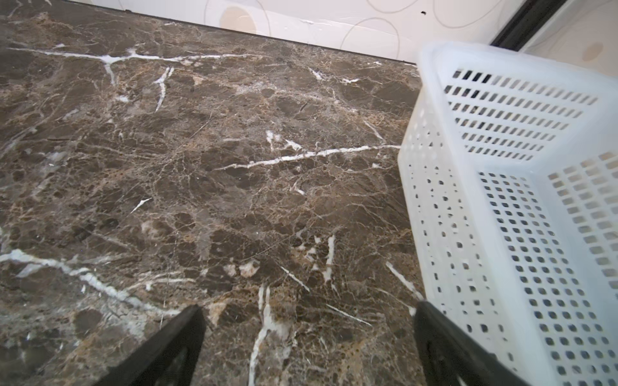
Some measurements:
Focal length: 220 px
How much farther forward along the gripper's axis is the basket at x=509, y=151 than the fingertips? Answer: 19.0 centimetres
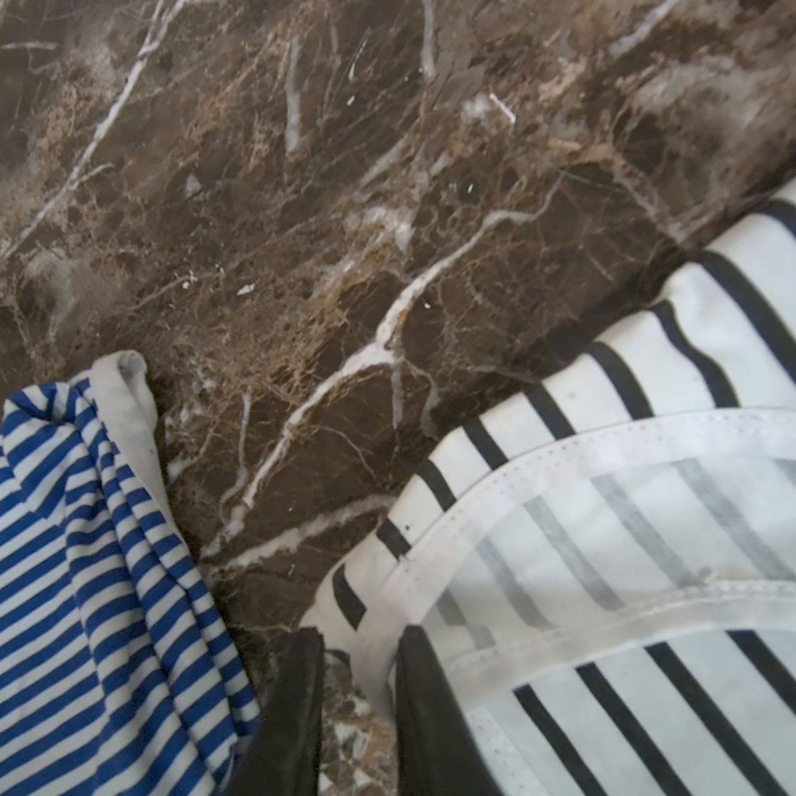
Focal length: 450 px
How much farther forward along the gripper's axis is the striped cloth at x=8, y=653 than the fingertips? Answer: 4.9 centimetres
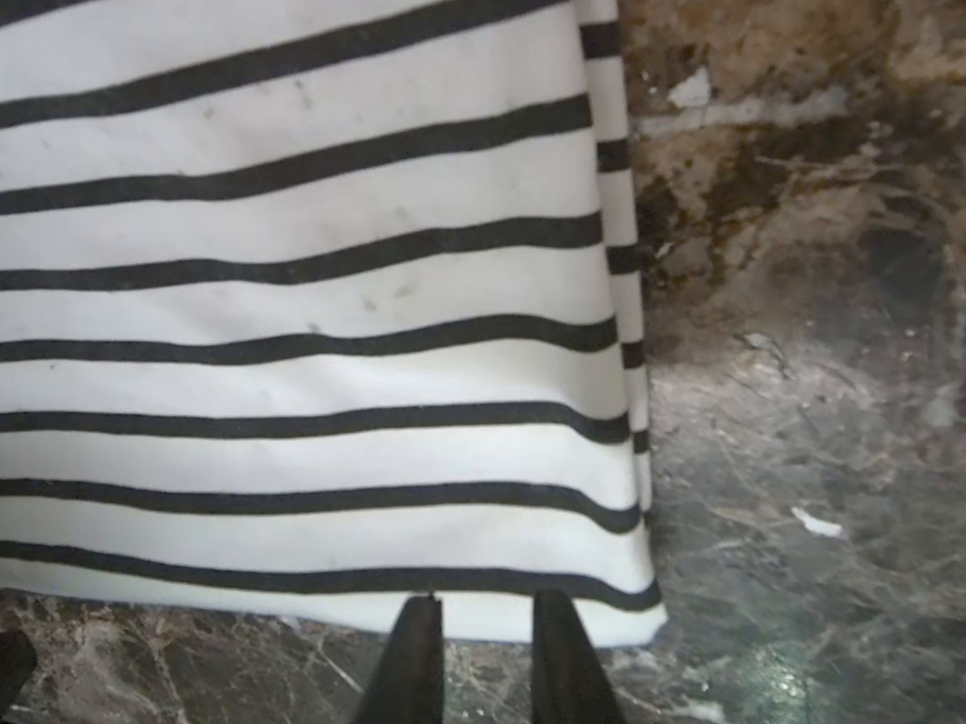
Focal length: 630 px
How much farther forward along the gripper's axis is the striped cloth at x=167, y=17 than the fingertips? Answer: 6.4 centimetres
